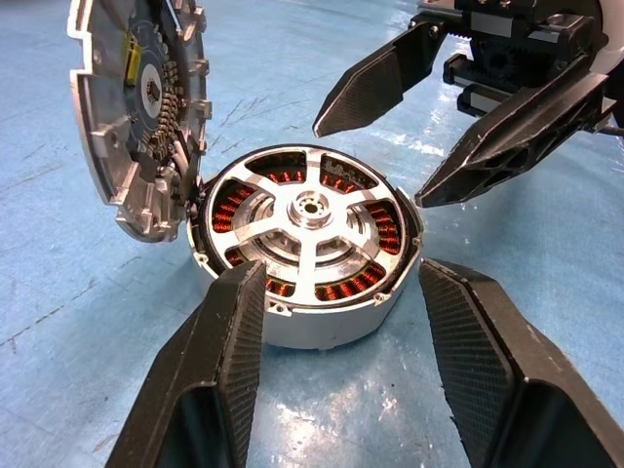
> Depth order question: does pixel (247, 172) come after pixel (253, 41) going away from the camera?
No
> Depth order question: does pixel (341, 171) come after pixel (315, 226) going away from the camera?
Yes
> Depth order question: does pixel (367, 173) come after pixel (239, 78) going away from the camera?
No
